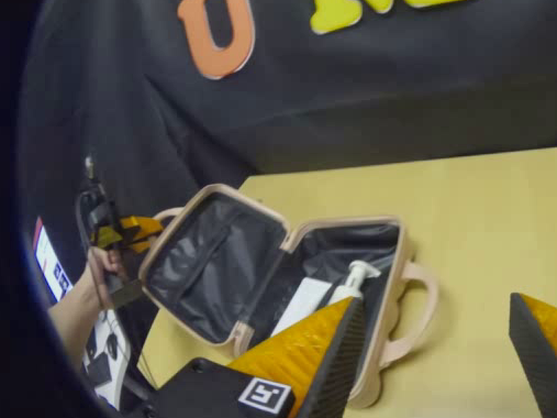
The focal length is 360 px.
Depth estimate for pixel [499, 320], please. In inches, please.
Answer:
16.5 inches
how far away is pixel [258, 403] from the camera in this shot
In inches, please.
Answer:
3.2 inches
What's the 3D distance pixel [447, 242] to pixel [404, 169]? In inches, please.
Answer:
10.7 inches
